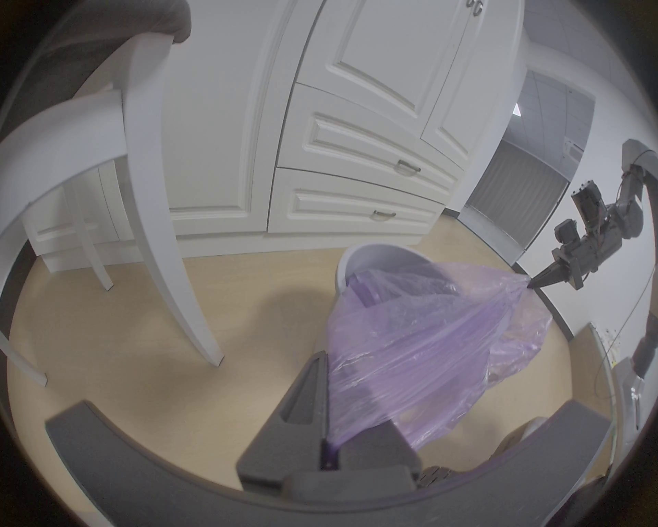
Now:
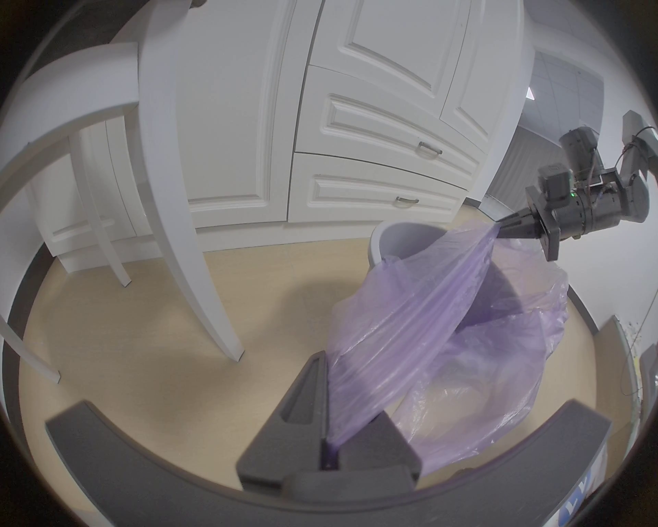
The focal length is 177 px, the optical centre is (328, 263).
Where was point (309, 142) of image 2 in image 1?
[291, 158]
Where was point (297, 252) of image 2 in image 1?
[276, 261]
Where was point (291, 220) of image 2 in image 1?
[270, 230]
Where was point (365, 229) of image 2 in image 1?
[342, 240]
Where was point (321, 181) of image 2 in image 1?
[301, 195]
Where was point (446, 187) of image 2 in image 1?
[423, 202]
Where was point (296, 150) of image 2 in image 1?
[278, 165]
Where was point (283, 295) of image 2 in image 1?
[261, 303]
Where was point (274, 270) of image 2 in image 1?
[253, 278]
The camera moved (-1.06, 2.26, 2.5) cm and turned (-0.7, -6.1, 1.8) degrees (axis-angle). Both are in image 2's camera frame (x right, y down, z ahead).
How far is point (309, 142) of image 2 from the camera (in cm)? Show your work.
Match in image 1: (291, 158)
Lens distortion: too large to triangulate
Depth by eye ~ 33.4 cm
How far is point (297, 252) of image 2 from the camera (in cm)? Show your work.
Match in image 1: (276, 261)
Lens distortion: small
Corrected for the turn = (276, 261) rotated by (0.7, 6.1, -1.8) degrees = (296, 260)
Parallax in y = 260 - 252 = 8 px, too small to triangulate
Depth by eye ~ 50.6 cm
